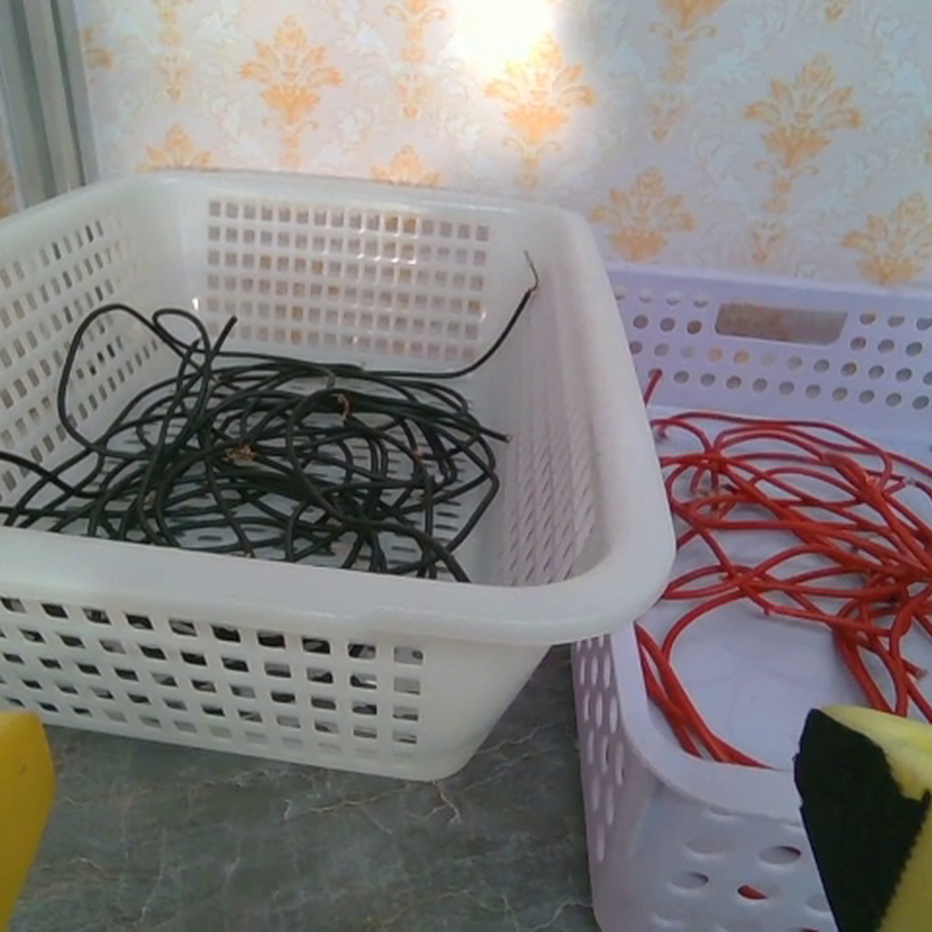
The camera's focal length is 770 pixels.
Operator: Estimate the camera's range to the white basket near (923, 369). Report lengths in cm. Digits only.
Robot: 41.7
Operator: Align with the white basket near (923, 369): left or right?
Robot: right
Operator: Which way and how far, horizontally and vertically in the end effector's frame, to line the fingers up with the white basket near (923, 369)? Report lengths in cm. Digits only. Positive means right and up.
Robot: 27.9, -6.1
